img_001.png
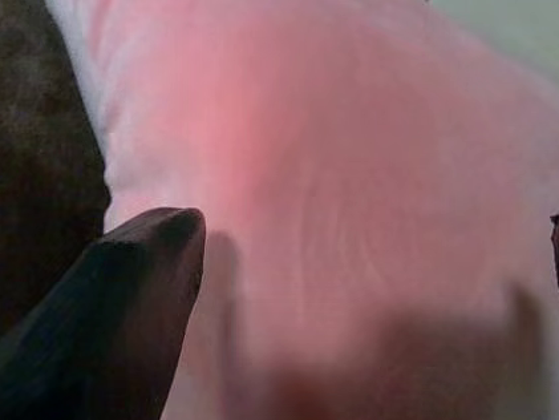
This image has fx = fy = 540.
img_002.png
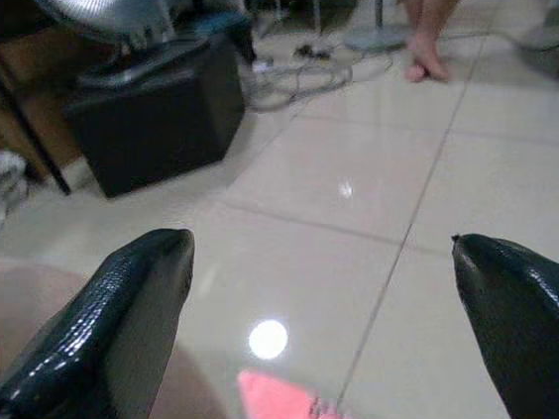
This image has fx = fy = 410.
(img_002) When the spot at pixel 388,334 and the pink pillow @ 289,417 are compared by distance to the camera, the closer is the pink pillow @ 289,417.
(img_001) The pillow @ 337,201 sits 13.7 cm from the camera.
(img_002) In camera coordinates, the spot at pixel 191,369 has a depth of 37.6 cm.
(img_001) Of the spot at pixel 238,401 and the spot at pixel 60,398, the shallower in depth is the spot at pixel 60,398.
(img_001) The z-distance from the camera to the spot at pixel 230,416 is 11.6 cm.
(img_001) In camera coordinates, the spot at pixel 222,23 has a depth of 15.3 cm.
